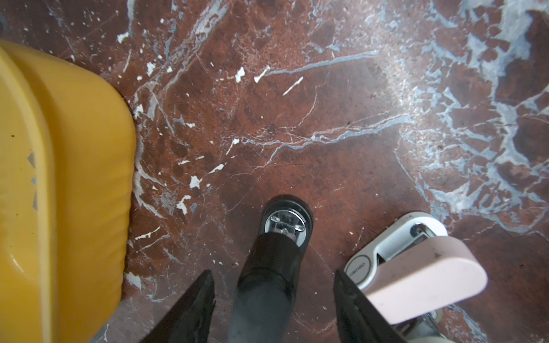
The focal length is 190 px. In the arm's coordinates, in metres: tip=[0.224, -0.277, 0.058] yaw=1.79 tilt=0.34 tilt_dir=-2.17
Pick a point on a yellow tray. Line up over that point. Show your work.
Yellow tray: at (67, 133)
Where the gripper would land: (288, 228)
Error right in the image: about -0.105 m
Error up in the image: about 0.066 m
Image right, in the arm's axes = (cos(yaw), sin(yaw)) = (cos(1.79), sin(1.79)) = (-0.217, 0.976)
Image up, in the arm's axes = (-sin(yaw), cos(yaw)) = (-0.976, -0.217)
Move = error right * image right + error up * image up = -0.105 * (-0.217, 0.976) + 0.066 * (-0.976, -0.217) = (-0.042, -0.117) m
New position = tip + move = (0.224, -0.277) + (-0.042, -0.117) = (0.182, -0.394) m
Distance to move = sqrt((-0.042)^2 + (-0.117)^2) = 0.124 m
Already lined up (within 0.02 m)? 0.124 >= 0.02, so no
